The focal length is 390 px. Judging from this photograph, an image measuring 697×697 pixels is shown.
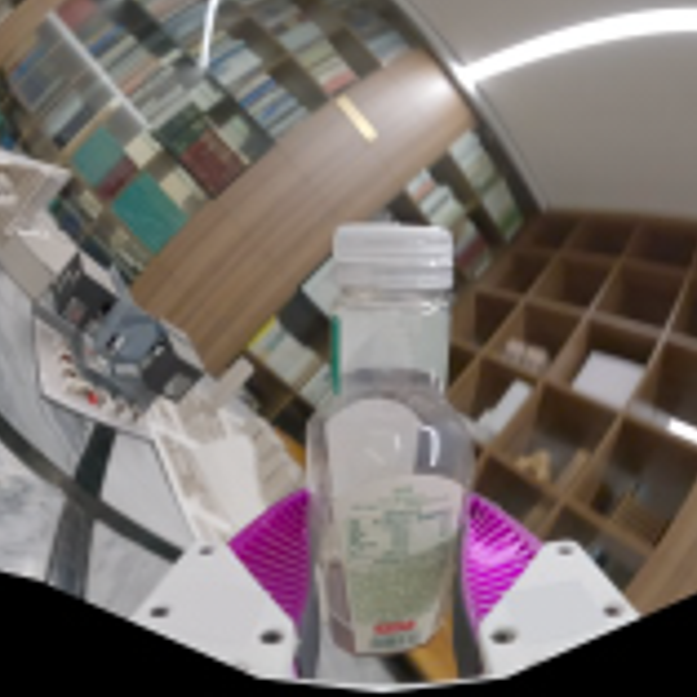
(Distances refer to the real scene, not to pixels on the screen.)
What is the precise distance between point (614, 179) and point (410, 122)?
1.515 meters

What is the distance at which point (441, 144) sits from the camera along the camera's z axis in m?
2.448

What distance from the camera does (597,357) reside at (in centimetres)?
188.1

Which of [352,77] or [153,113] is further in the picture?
[352,77]

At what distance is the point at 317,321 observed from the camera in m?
2.744

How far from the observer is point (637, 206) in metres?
2.065

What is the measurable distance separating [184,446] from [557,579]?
0.850 m

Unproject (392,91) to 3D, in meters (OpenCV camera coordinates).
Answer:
(0.266, -1.756, 2.216)

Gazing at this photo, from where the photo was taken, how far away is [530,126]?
7.377 ft

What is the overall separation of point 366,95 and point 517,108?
1092 millimetres

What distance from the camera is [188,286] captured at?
209.0 cm

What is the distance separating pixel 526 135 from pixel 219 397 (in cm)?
270.7

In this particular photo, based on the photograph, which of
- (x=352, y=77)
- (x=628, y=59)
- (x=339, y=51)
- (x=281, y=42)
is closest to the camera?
(x=628, y=59)

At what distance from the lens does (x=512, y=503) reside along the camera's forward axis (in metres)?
2.060

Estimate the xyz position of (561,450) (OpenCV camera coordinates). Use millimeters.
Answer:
(1060, 523, 1697)

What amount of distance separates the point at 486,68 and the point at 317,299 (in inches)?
79.32

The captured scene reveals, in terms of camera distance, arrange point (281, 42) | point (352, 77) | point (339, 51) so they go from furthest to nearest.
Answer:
point (339, 51) > point (352, 77) > point (281, 42)

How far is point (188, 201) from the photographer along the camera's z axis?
199.5 cm

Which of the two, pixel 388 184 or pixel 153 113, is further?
pixel 388 184

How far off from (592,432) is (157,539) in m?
2.026

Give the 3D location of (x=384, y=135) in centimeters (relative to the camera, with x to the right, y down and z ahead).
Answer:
(21.1, -141.1, 229.3)

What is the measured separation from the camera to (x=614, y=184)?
208.0 cm

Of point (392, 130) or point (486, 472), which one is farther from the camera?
point (392, 130)
